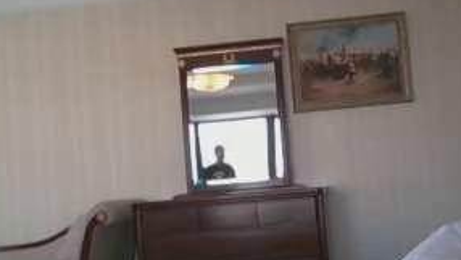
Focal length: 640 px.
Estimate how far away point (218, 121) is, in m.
4.24
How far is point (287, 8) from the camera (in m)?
4.27
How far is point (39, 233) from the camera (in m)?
4.32
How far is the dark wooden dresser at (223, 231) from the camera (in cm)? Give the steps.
Physical size ≈ 112.2 cm
Edge pixels: (137, 238), (324, 225)
Size in pixels = √((324 - 137)² + (238 - 225)²) = 187 px
Distance from the camera = focal length × physical size / size in pixels = 640 × 112.2 / 187 = 384.0 cm
